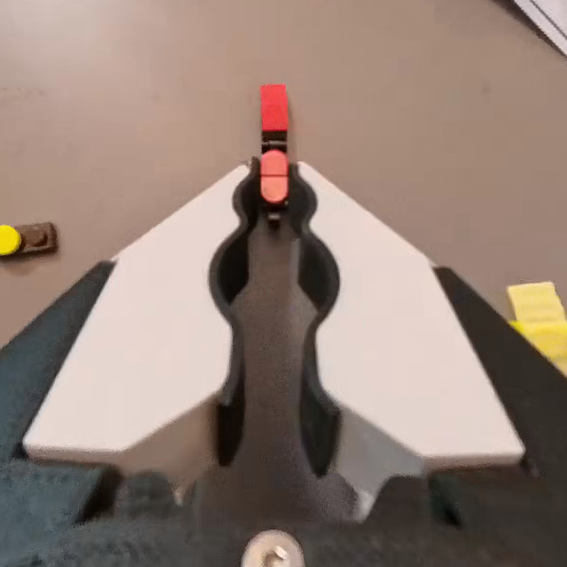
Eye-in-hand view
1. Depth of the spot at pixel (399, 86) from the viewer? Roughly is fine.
Around 16 cm.
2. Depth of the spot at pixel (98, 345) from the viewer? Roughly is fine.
Around 8 cm.
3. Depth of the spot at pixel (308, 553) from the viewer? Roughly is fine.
Around 6 cm.
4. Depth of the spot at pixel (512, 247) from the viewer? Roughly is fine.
Around 16 cm.
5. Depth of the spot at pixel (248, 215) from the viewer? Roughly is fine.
Around 12 cm.
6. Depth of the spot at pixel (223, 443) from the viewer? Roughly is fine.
Around 8 cm.
